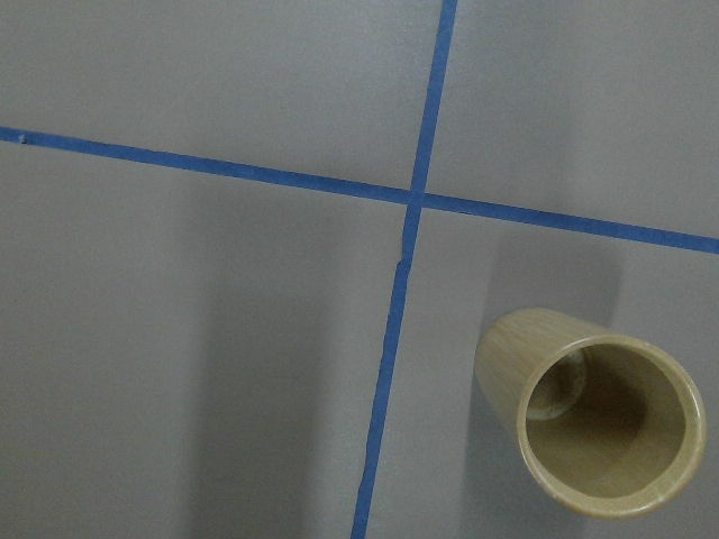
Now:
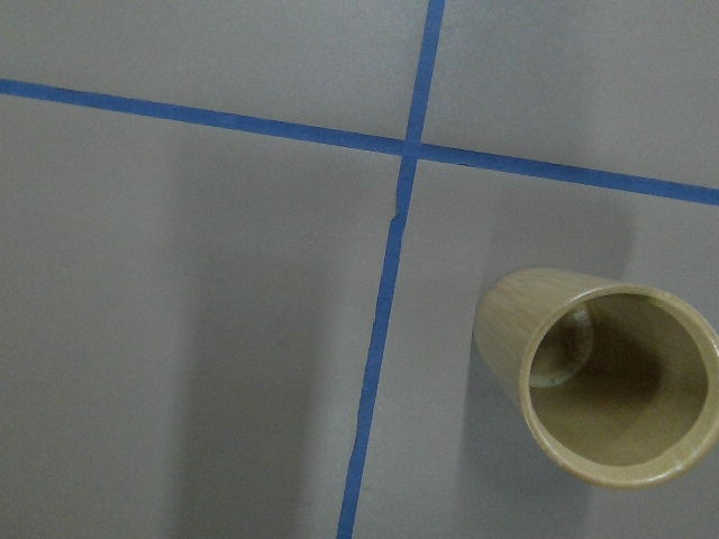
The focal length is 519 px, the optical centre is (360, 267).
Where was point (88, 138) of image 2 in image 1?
[116, 187]
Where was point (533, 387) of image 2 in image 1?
[530, 422]
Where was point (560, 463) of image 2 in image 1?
[554, 495]
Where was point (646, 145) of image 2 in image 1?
[631, 195]
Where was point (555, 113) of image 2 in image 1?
[548, 167]
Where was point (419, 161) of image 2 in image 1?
[423, 209]
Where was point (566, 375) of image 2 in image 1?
[561, 409]
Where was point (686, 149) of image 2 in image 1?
[669, 200]
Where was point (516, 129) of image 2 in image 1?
[512, 181]
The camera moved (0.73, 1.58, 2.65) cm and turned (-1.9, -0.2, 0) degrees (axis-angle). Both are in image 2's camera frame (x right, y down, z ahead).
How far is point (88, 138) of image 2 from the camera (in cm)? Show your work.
Match in image 1: (116, 187)
Lens distortion: small
Without the rotation = (116, 187) rotated by (1.9, 0.2, 0) degrees = (117, 169)
Parallax in y = 169 − 138 = 31 px
Pixels from centre = 169 − 267 = -98 px
Depth = (focal length × move down − pixels from centre × move ahead) / parallax = (519 × 1.58 − (-98) × 2.65) / 31 = (820.02 − (-259.7)) / 31 = 1079.72 / 31 = 34.8 cm
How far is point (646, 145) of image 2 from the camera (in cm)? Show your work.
Match in image 1: (631, 195)
Lens distortion: small
Without the rotation = (631, 195) rotated by (1.9, 0.2, 0) degrees = (635, 177)
Parallax in y = 177 − 145 = 32 px
Pixels from centre = 177 − 267 = -90 px
Depth = (focal length × move down − pixels from centre × move ahead) / parallax = (519 × 1.58 − (-90) × 2.65) / 32 = (820.02 − (-238.5)) / 32 = 1058.52 / 32 = 33.1 cm
